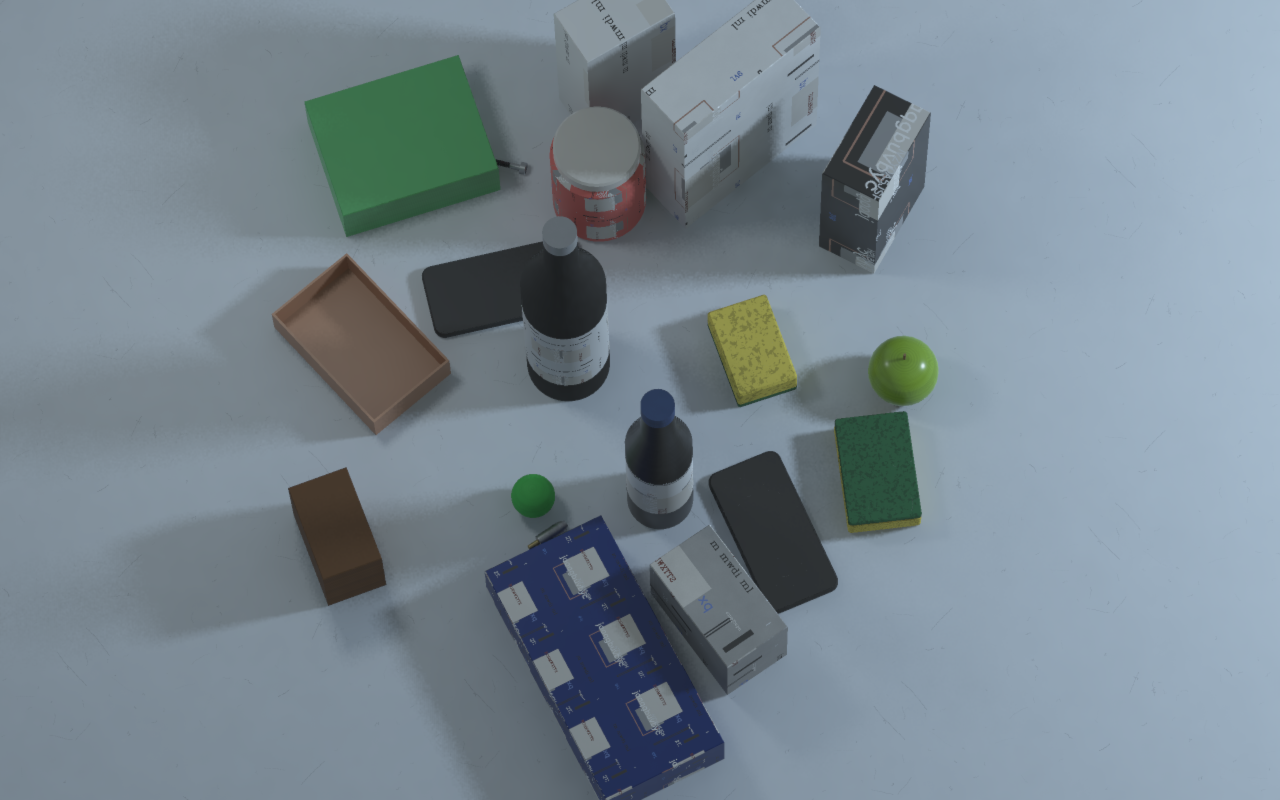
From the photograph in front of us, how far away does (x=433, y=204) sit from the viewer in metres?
4.894

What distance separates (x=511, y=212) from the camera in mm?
4906

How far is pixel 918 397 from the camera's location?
4.795m

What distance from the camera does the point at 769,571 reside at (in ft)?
15.633

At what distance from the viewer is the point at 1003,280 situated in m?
4.874

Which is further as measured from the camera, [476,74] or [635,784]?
[476,74]

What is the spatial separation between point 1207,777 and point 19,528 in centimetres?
108.9

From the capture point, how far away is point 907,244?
16.040 ft

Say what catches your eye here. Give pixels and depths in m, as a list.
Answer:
- tray (361, 344): 4.856 m

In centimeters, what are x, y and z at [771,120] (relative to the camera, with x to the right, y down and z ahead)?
(12.0, -25.5, 483.6)

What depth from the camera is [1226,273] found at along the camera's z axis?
4.874 m

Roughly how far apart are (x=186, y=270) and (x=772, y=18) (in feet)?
1.963

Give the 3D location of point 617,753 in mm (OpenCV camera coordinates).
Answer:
(-20, 310, 4662)

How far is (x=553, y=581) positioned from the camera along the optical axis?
15.490 ft

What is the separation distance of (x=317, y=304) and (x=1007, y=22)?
0.700m

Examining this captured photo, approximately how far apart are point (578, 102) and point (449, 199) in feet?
0.490
